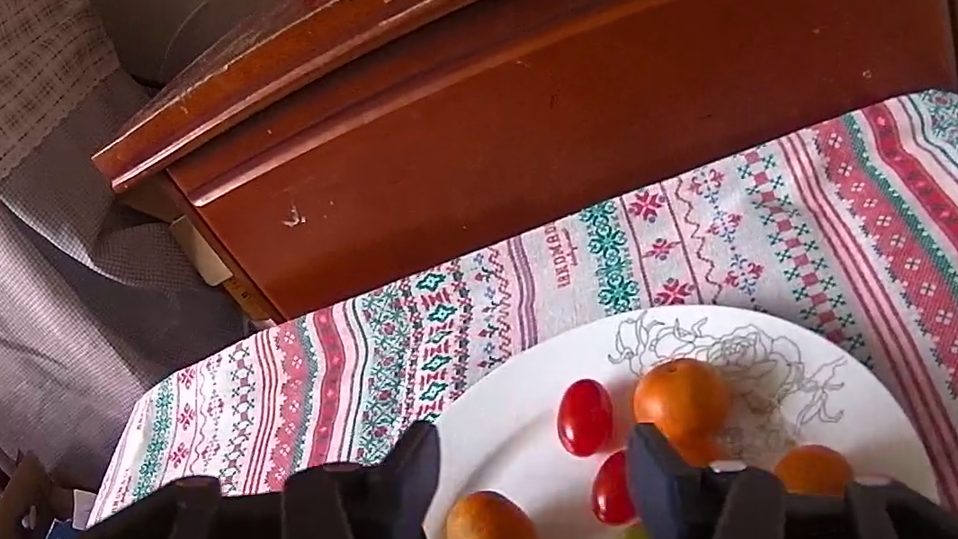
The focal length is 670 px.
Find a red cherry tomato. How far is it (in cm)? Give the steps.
Pixel: (586, 411)
Edge pixels: (584, 380), (584, 455)
Apparent span = 455 − 380 = 75 px
Actual span ≈ 2.9 cm
Depth = focal length × actual span ÷ apparent span = 670 × 2.9 ÷ 75 = 25.9 cm
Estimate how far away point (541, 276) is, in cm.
33.9
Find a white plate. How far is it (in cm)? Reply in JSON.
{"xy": [796, 387], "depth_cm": 22.2}
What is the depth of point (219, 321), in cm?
60.8
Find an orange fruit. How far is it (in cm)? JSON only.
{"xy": [491, 533], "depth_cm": 21.2}
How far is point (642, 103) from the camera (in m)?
0.315
